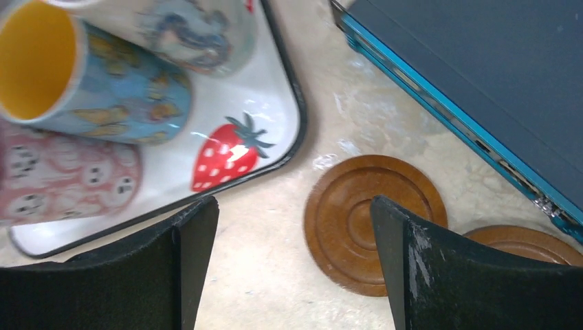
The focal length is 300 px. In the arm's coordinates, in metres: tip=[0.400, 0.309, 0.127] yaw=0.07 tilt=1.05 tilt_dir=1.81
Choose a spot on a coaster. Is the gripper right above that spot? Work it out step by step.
Coaster: pixel (371, 175)
Where the gripper would land: (329, 203)
Error right in the image ≈ 0.035 m
Error up in the image ≈ 0.022 m
Image right, in the arm's axes = (cos(yaw), sin(yaw)) = (cos(0.07), sin(0.07)) = (0.998, 0.070)
Image up, in the arm's axes = (-sin(yaw), cos(yaw)) = (-0.070, 0.998)
Move = error right · image right + error up · image up = 0.035 · (0.998, 0.070) + 0.022 · (-0.070, 0.998) = (0.033, 0.024) m
New position = tip + move = (0.400, 0.309) + (0.033, 0.024) = (0.433, 0.333) m
Length of the move = √(0.033² + 0.024²) = 0.041 m
Lined up (within 0.02 m)? 0.041 ≥ 0.02, so no
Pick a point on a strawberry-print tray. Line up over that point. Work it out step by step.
Strawberry-print tray: pixel (239, 139)
Where the gripper would land: (329, 203)
Error right in the image ≈ -0.081 m
Error up in the image ≈ 0.059 m
Image right, in the arm's axes = (cos(yaw), sin(yaw)) = (cos(0.07), sin(0.07)) = (0.998, 0.070)
Image up, in the arm's axes = (-sin(yaw), cos(yaw)) = (-0.070, 0.998)
Move = error right · image right + error up · image up = -0.081 · (0.998, 0.070) + 0.059 · (-0.070, 0.998) = (-0.085, 0.053) m
New position = tip + move = (0.400, 0.309) + (-0.085, 0.053) = (0.315, 0.362) m
Length of the move = √((-0.085)² + 0.053²) = 0.100 m
Lined up to begin with (within 0.02 m)? 0.100 ≥ 0.02, so no
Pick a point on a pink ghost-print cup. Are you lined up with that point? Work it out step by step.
Pink ghost-print cup: pixel (71, 175)
Where the gripper would land: (329, 203)
Error right in the image ≈ -0.186 m
Error up in the image ≈ 0.021 m
Image right, in the arm's axes = (cos(yaw), sin(yaw)) = (cos(0.07), sin(0.07)) = (0.998, 0.070)
Image up, in the arm's axes = (-sin(yaw), cos(yaw)) = (-0.070, 0.998)
Move = error right · image right + error up · image up = -0.186 · (0.998, 0.070) + 0.021 · (-0.070, 0.998) = (-0.187, 0.008) m
New position = tip + move = (0.400, 0.309) + (-0.187, 0.008) = (0.213, 0.317) m
Length of the move = √((-0.187)² + 0.008²) = 0.187 m
Lined up (within 0.02 m)? 0.187 ≥ 0.02, so no
